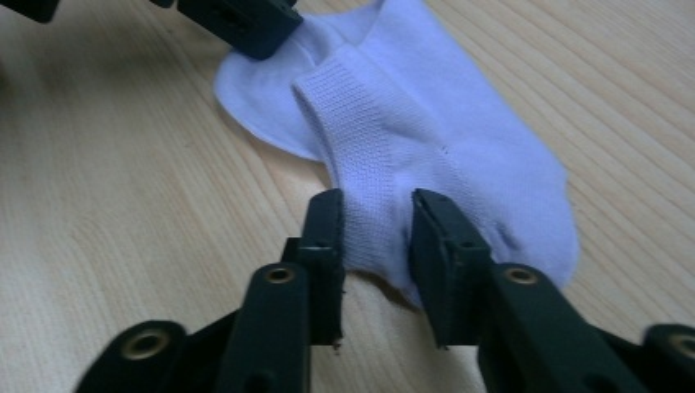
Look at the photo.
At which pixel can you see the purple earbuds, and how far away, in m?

I'd need a view that shows the purple earbuds, and this one doesn't.

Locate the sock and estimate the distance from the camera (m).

<426, 107>, 0.106 m

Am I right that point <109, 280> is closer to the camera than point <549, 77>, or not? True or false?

True.

